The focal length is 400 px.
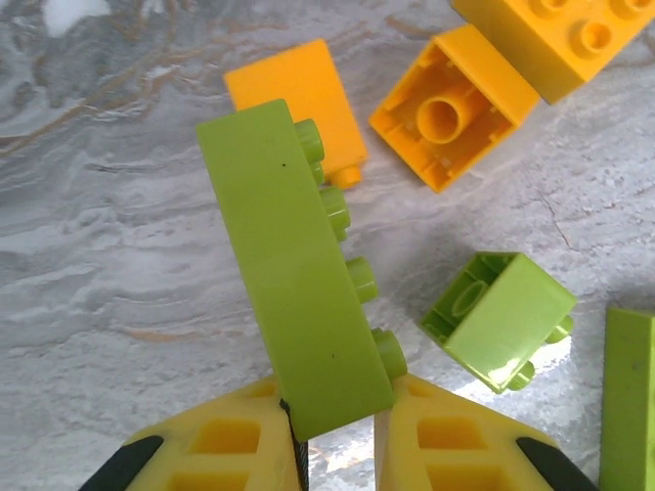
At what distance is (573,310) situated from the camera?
130 mm

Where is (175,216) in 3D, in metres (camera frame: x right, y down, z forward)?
(-0.052, -0.010, 0.131)

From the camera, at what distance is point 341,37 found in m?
0.13

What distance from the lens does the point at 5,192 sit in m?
0.13

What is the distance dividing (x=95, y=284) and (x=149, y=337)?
0.082 ft

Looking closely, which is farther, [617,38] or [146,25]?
[146,25]

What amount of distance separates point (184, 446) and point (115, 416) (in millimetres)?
90

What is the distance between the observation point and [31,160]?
0.13 metres

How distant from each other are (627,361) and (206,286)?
5.22 inches

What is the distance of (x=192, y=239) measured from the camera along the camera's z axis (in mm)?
131

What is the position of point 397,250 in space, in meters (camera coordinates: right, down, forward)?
(0.021, 0.001, 0.131)

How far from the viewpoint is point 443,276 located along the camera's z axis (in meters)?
0.13

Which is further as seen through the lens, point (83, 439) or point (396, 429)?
point (83, 439)

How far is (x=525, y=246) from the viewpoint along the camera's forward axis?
0.13 m

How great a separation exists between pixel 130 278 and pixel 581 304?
148mm

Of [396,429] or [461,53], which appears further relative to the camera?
[461,53]

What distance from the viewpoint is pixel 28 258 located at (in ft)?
0.43
